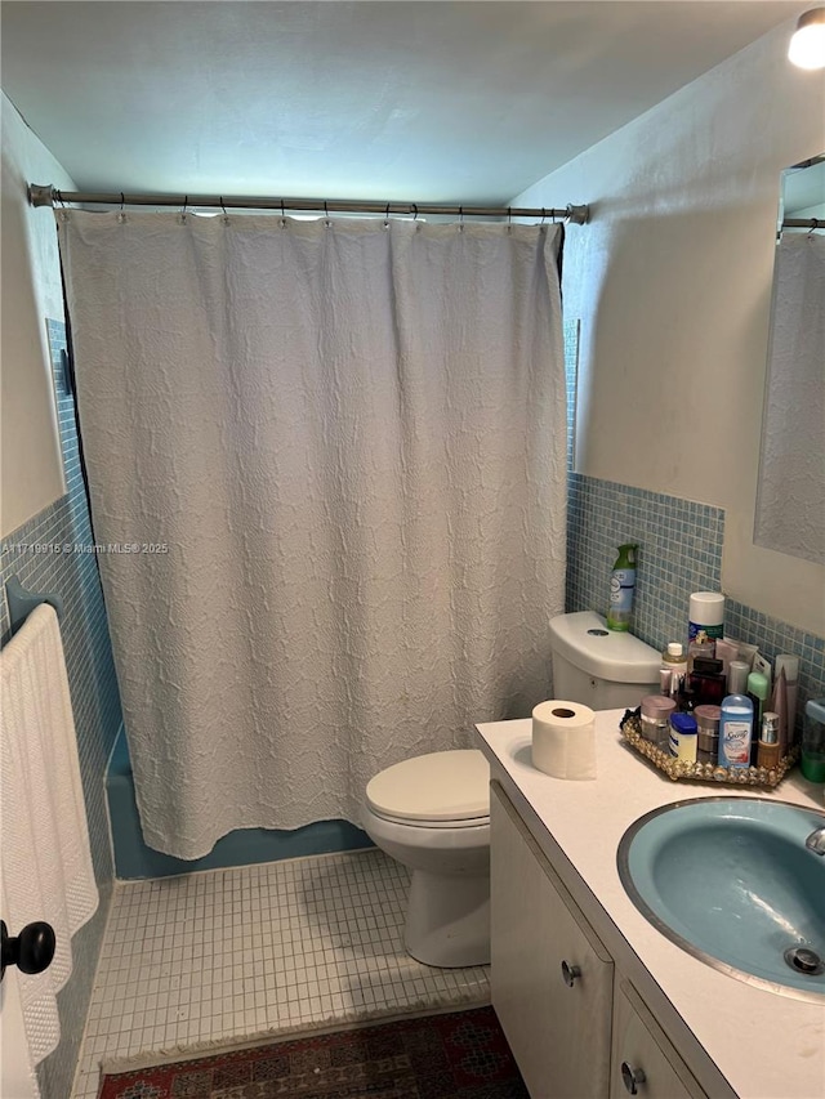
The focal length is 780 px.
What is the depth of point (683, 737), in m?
1.387
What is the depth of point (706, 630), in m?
1.573
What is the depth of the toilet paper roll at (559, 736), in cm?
137.8
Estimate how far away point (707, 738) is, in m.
1.402
